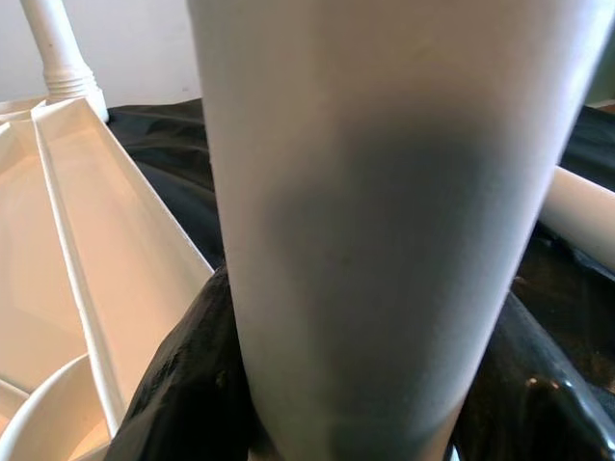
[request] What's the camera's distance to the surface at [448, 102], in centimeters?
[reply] 4.2 centimeters
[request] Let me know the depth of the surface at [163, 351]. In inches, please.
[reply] 2.6 inches
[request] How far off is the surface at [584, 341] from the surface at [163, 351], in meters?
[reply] 0.180 meters
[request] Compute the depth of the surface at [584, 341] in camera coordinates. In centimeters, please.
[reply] 16.8 centimeters
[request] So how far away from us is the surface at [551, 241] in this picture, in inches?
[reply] 8.7 inches
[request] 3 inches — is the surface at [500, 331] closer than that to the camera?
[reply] yep
